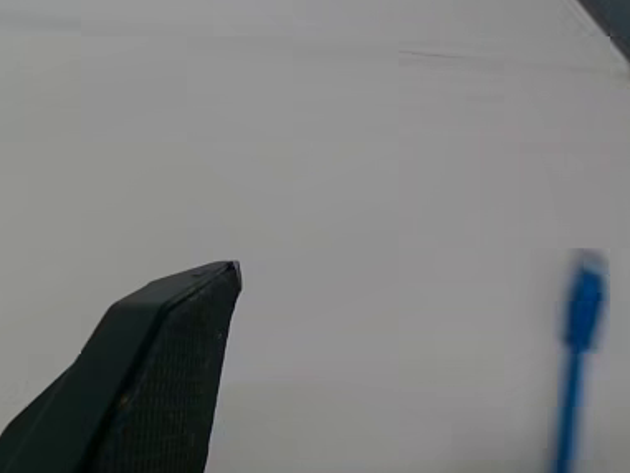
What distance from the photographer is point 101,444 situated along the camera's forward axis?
0.062 m

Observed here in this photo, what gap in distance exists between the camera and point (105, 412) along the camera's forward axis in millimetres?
64

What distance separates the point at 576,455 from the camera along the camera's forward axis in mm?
162

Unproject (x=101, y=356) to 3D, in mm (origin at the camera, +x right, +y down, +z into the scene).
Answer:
(-22, 13, 72)

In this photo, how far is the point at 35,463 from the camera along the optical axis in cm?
6.1

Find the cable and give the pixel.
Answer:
(566, 420)

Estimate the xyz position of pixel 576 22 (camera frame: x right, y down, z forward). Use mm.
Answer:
(154, -127, 367)

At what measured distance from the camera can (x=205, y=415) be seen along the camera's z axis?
9.1 centimetres

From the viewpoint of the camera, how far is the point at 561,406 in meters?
0.172

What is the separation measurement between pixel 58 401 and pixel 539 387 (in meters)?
0.142

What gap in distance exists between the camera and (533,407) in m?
0.172

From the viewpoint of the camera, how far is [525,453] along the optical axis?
0.163m
